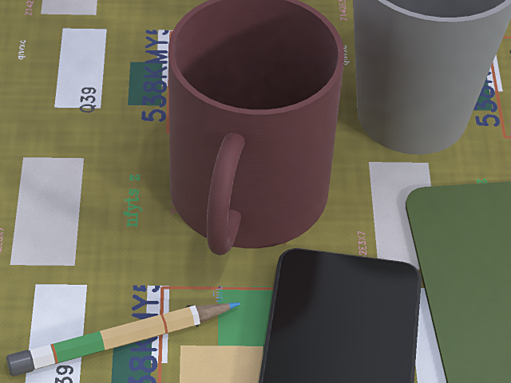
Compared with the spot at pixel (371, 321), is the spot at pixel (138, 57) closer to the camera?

No.

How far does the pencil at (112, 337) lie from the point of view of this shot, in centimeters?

66.9

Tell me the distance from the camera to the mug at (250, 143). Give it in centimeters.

65.9

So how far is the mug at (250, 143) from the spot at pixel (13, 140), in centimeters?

16.4

